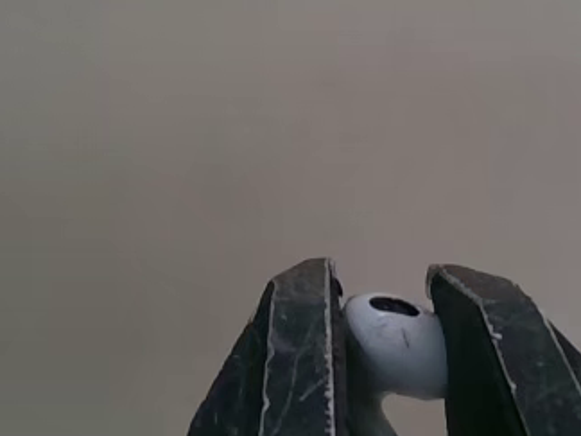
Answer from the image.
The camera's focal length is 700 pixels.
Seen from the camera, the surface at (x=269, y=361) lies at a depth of seven centimetres.
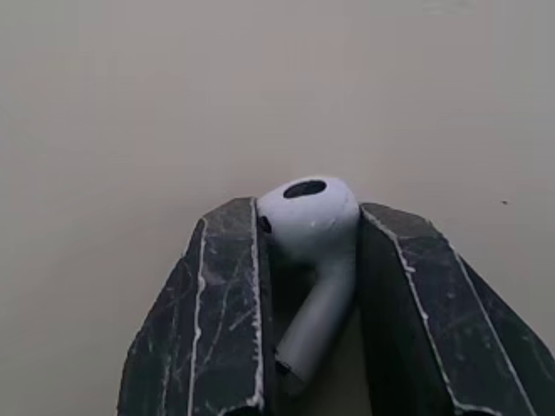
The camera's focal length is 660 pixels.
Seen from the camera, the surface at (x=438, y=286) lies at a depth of seven centimetres.
